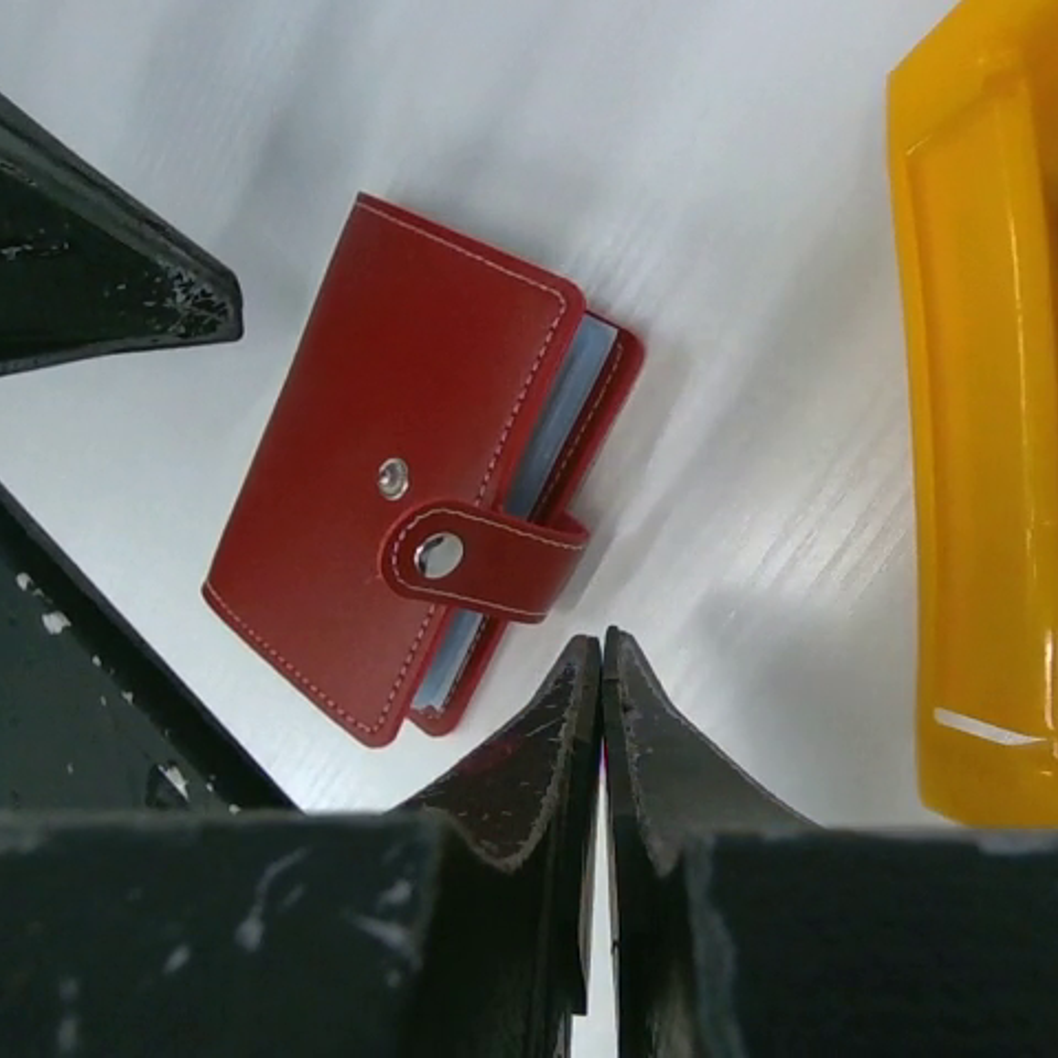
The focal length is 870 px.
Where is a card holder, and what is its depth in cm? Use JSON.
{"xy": [408, 369], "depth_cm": 18.4}
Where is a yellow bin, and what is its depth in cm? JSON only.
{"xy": [986, 98], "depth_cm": 12.0}
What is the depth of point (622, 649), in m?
0.134
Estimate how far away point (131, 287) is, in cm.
17.8
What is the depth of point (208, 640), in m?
0.233
